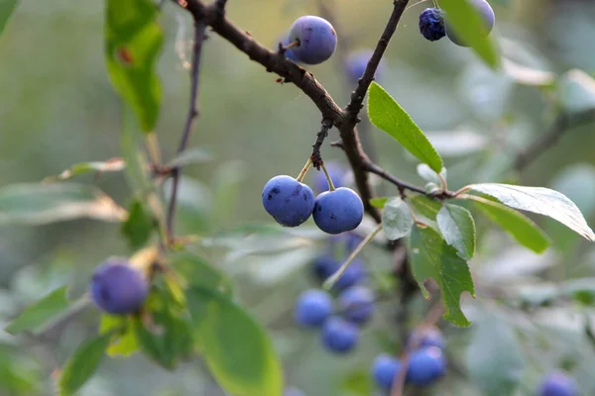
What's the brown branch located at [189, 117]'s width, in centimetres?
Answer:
0.2 cm
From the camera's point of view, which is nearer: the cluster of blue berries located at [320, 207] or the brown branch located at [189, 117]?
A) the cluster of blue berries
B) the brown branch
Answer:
A)
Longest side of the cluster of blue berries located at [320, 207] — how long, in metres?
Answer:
0.021 m
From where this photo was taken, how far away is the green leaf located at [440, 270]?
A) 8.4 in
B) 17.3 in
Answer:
A)
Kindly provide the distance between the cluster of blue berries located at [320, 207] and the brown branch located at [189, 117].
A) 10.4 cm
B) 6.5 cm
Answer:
B)
